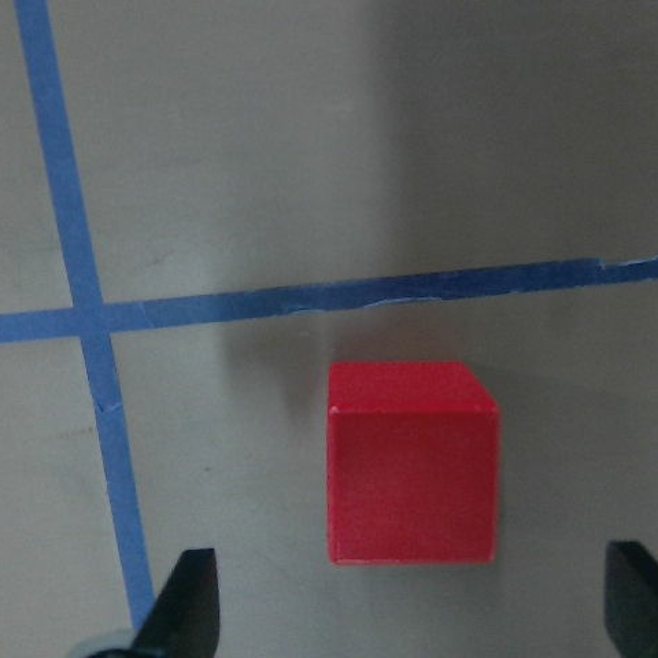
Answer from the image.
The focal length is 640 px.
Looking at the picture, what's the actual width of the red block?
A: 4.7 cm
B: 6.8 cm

A: 4.7 cm

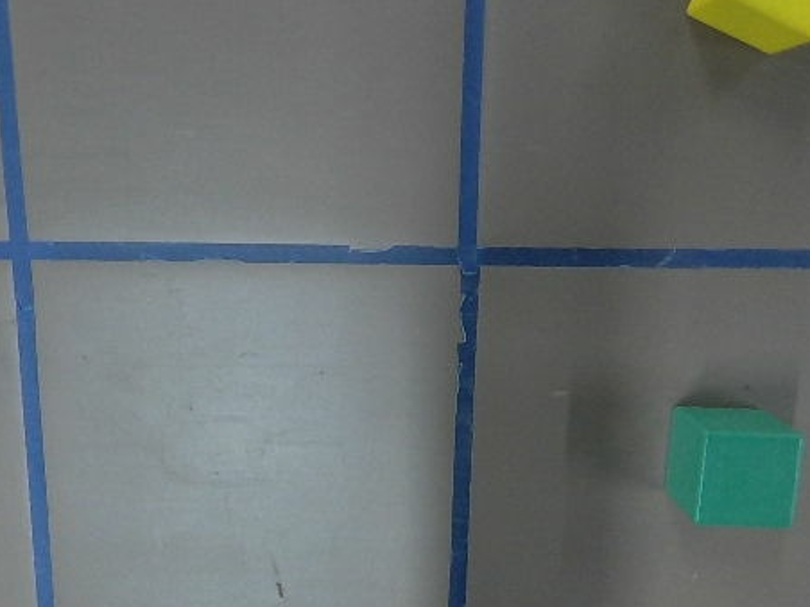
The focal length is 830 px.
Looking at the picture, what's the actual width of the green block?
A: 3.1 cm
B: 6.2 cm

B: 6.2 cm

